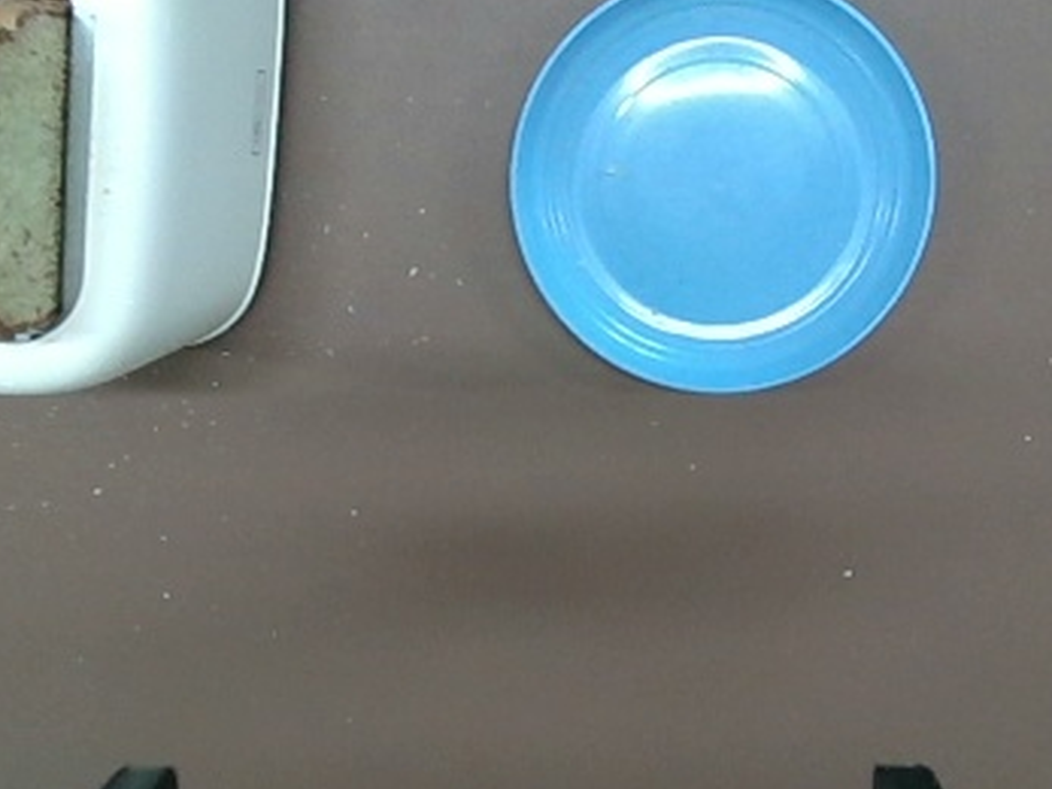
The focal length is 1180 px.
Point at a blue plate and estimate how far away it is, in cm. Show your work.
Position in the image: (726, 159)
Edges: (510, 179), (935, 179)
Size in the image = 935 − 510 = 425 px
True size ≈ 19.7 cm
Distance = focal length × true size / size in the image = 1180 × 19.7 / 425 = 54.7 cm
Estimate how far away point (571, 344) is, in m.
0.585
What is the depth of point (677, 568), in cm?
60.7
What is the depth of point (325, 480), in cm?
59.7
